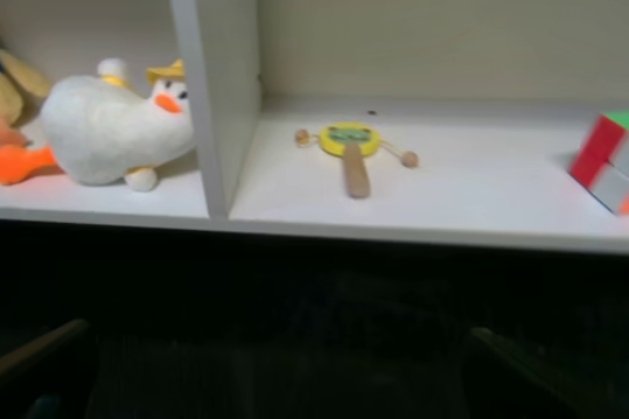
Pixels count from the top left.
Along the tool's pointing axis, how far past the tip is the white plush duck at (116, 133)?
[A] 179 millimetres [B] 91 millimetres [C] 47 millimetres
A

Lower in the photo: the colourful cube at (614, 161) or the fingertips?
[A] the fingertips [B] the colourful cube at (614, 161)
A

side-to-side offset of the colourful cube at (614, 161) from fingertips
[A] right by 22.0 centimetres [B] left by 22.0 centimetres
A

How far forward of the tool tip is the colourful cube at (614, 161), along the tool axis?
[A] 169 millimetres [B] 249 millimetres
A

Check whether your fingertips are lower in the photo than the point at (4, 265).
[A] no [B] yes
B

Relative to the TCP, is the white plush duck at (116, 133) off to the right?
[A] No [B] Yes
A

